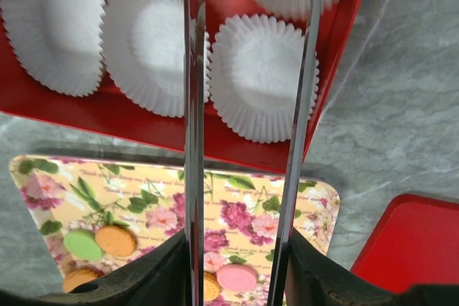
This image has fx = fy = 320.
Quick one, camera's view: which side of the golden embossed cookie near 79,277 is farther from the gripper, left or right? left
If a sideways scanning beam hits the pink cookie near 238,278 after the golden embossed cookie near 79,277, is it travelling toward the right or left? right
